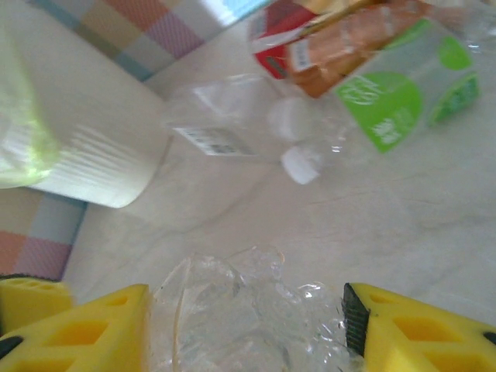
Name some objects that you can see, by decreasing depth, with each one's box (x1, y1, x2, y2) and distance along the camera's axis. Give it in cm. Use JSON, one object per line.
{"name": "white trash bin", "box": [0, 0, 168, 208], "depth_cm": 39.1}
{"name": "pale green plastic bag", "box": [0, 0, 60, 188], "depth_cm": 37.2}
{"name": "clear plastic bottle", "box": [164, 74, 288, 162], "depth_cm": 27.3}
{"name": "orange snack package", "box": [286, 0, 432, 98], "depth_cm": 25.5}
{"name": "clear plastic bottle", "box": [277, 19, 479, 184], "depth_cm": 18.8}

